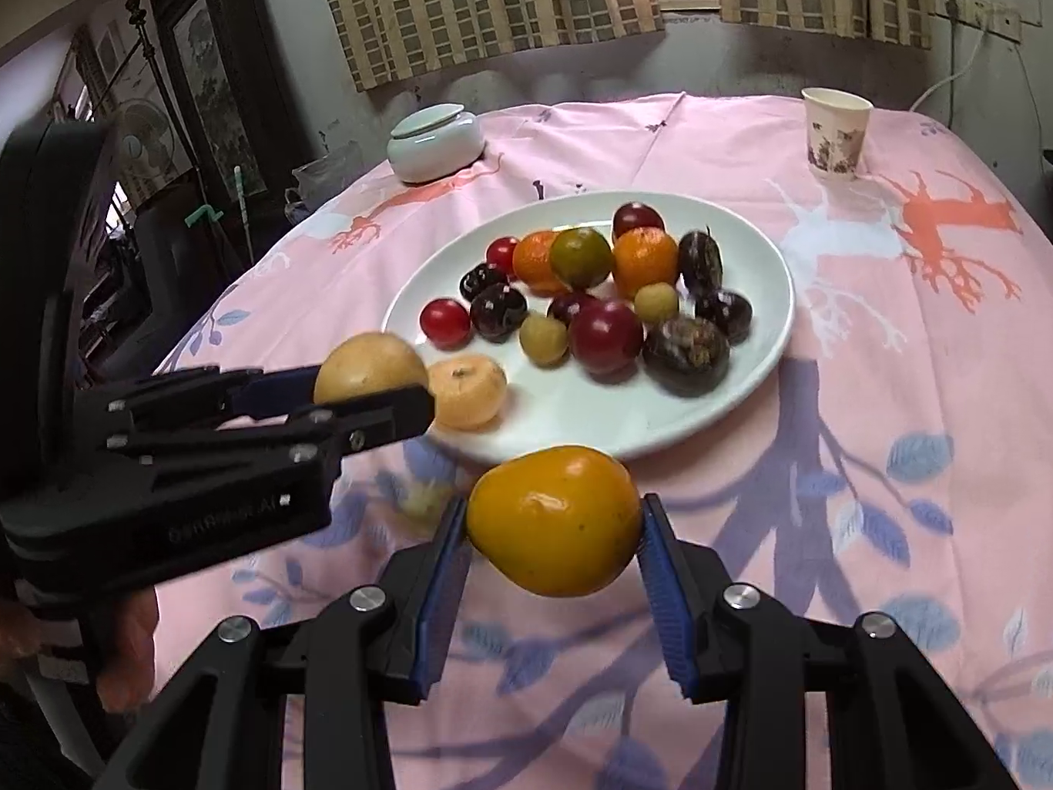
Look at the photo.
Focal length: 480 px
Operator: Which of the yellow-brown oval fruit at (556, 516) or the tan fruit at (372, 362) would a wiper moving upward from the image's bottom border reach sooner?
a: the yellow-brown oval fruit
b: the tan fruit
Robot: a
Operator: Moving the tan fruit at (372, 362) only sideways to close the gap with the yellow-brown oval fruit at (556, 516), does it go left or right?
a: left
b: right
Robot: b
Operator: If the image were rotated 90 degrees clockwise, would the yellow-brown oval fruit at (556, 516) be above or below the tan fruit at (372, 362)?
a: below
b: above
Robot: a
